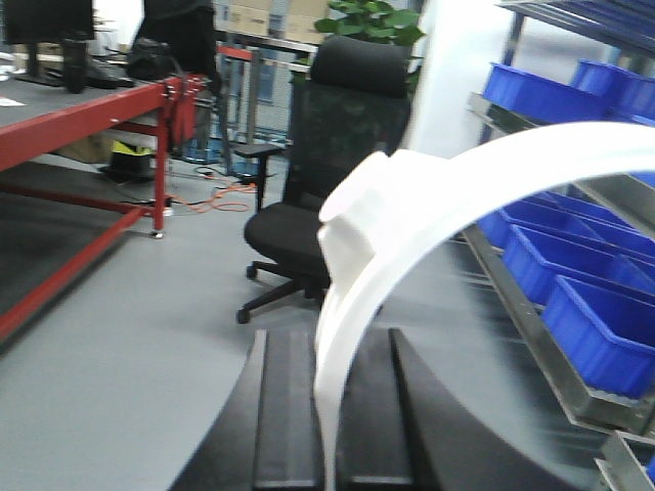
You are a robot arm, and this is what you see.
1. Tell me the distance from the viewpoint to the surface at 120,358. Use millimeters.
About 1725 mm
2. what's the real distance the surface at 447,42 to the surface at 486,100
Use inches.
About 20.8 in
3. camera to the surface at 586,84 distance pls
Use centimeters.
About 251.4 cm
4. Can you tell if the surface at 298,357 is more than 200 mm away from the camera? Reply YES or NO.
NO
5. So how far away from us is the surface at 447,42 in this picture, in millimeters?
About 2754 mm
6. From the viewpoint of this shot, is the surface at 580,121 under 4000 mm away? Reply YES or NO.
YES
